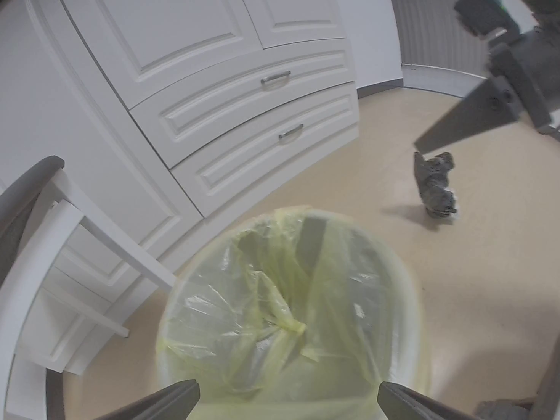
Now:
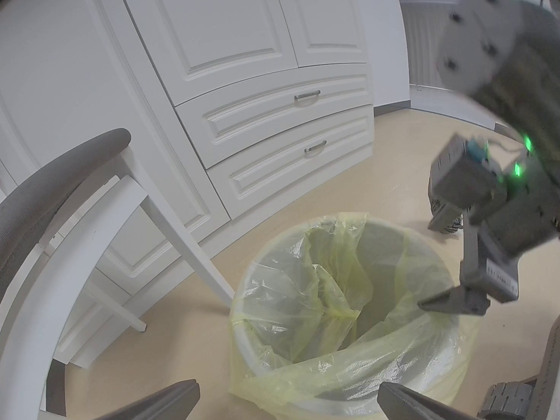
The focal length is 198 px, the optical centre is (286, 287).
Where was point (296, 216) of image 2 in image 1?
[273, 208]
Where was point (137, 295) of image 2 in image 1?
[118, 301]
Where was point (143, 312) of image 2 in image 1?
[126, 318]
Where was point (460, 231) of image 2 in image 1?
[454, 216]
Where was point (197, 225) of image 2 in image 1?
[168, 227]
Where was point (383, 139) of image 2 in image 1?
[372, 119]
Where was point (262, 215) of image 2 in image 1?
[238, 209]
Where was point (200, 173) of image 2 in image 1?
[164, 173]
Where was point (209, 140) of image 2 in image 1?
[169, 138]
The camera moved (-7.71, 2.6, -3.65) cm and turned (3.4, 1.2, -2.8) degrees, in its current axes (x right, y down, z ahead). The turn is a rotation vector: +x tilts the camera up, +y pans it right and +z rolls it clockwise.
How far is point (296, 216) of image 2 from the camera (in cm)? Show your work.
Match in image 1: (273, 208)
Lens distortion: small
Without the rotation = (273, 208) rotated by (-3.4, -1.2, 2.8) degrees = (273, 221)
Shift in x = 273 - 296 = -23 px
Pixels from centre = 273 - 286 = -13 px
Depth = (focal length × move right - pixels from centre × move ahead) / shift = (198 × (-7.71) - (-13) × (-3.65)) / (-23) = (-1526.58 - 47.45) / (-23) = -1574.03 / (-23) = 68.4 cm
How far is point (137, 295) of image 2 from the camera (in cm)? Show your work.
Match in image 1: (118, 301)
Lens distortion: too large to triangulate
Depth by eye ≈ 53.9 cm
